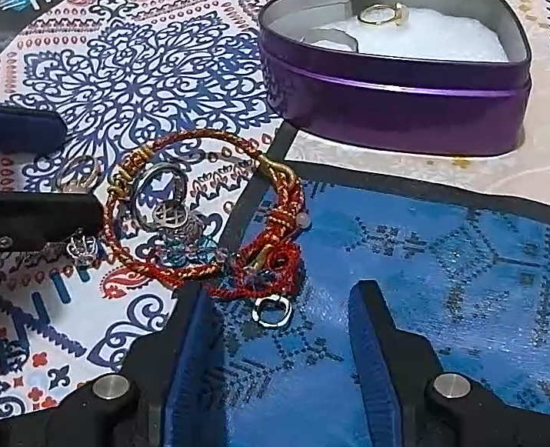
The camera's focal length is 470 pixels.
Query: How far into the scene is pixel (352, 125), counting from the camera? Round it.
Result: 0.15 m
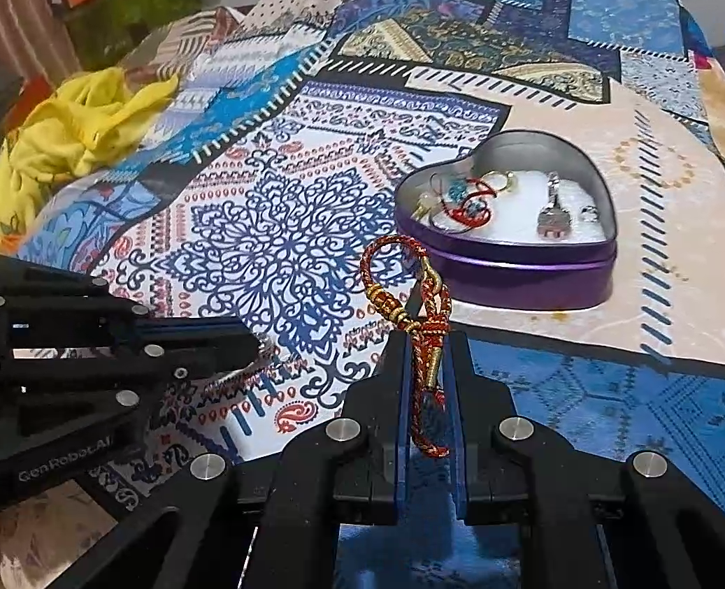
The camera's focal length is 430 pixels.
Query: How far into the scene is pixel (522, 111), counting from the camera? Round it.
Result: 0.28 m
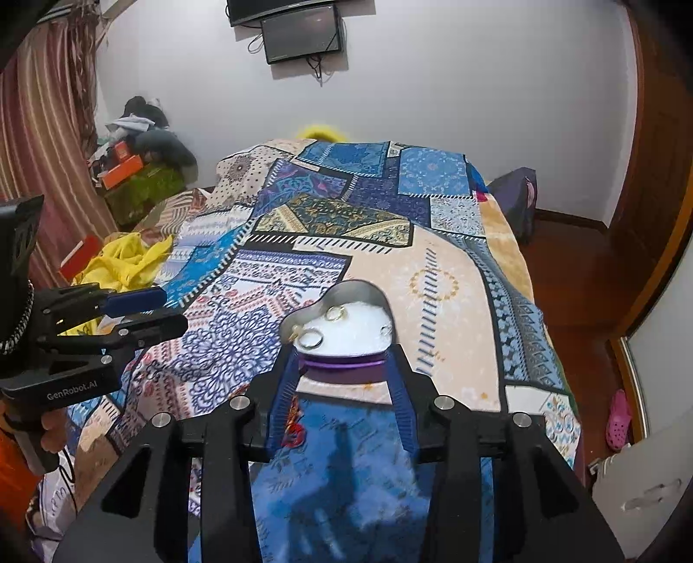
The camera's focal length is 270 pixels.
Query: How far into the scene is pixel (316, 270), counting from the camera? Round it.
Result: 0.34 m
